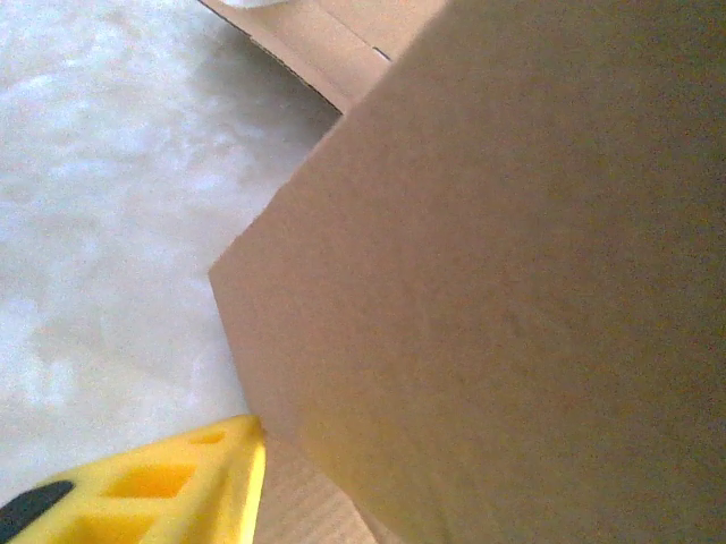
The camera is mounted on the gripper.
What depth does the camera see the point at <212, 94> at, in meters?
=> 0.218 meters
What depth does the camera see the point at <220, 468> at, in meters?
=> 0.073 meters
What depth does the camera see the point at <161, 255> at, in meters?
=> 0.169 meters
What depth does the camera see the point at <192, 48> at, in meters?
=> 0.231 meters
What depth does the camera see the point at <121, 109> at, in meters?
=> 0.199 meters
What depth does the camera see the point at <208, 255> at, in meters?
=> 0.174 meters
